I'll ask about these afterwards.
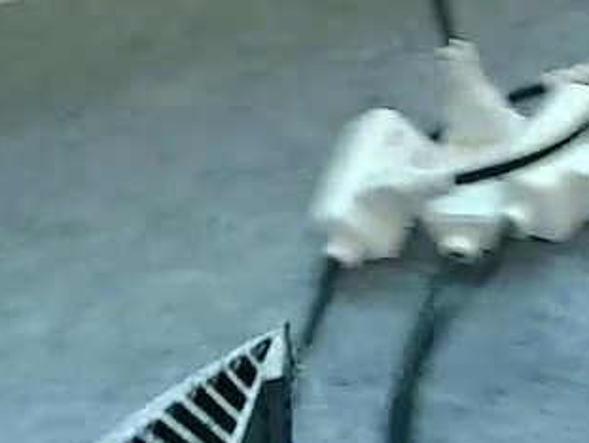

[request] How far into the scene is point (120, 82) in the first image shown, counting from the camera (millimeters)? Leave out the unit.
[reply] 457
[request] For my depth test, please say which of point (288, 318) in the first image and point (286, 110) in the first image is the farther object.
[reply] point (286, 110) in the first image
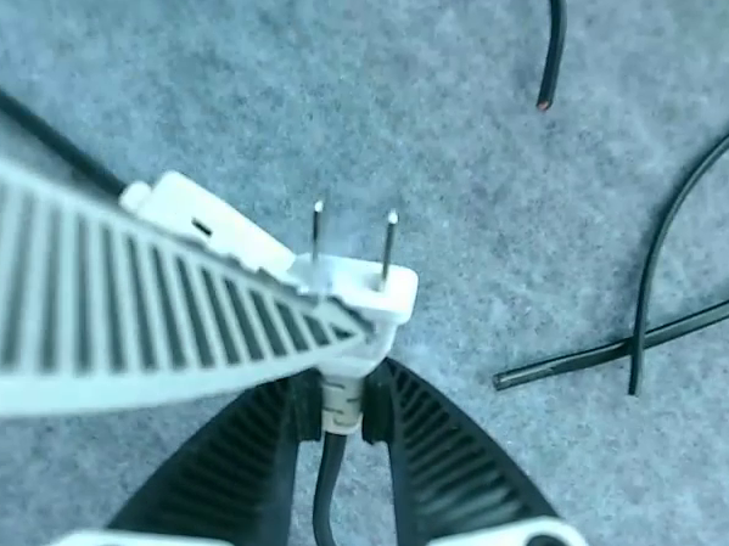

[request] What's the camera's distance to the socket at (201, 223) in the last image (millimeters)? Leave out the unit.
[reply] 146
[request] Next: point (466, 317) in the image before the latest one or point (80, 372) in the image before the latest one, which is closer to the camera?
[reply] point (466, 317) in the image before the latest one
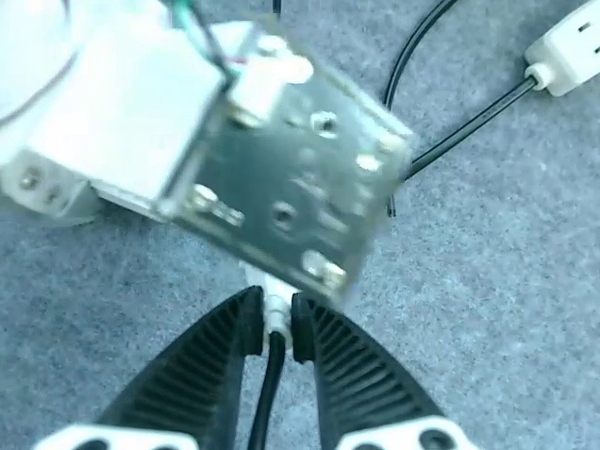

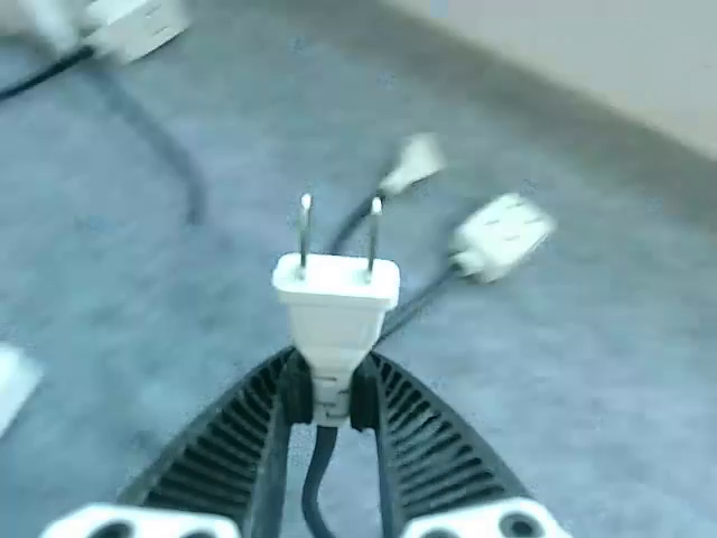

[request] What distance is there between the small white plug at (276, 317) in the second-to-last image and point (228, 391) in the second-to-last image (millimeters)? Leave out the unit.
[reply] 31
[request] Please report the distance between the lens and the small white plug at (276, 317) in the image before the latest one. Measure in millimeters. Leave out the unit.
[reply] 120
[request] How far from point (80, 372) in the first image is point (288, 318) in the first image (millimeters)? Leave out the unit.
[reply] 87
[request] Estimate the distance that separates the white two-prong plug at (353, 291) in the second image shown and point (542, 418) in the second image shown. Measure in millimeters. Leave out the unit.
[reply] 99
